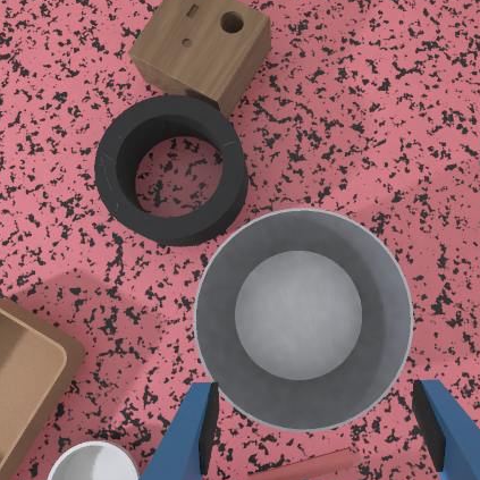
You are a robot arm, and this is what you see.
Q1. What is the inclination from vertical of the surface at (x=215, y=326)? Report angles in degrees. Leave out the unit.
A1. 11

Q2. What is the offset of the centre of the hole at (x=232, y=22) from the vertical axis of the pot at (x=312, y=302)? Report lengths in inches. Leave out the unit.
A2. 8.8

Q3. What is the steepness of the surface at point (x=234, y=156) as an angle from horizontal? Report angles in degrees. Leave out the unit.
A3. 0

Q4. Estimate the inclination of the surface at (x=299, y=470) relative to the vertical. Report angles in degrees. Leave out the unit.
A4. 89

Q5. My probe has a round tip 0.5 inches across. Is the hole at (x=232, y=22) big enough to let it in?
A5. Yes.

